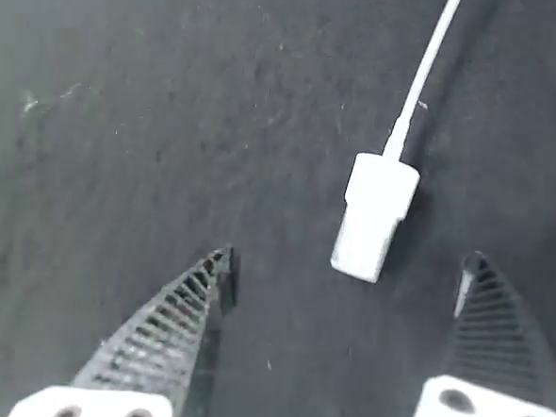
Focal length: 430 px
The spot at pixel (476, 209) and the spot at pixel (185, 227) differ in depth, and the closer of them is the spot at pixel (476, 209).
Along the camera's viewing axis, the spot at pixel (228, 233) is 18 centimetres out.
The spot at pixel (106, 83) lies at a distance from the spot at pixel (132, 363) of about 18 centimetres.
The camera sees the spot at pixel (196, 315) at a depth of 10 centimetres.
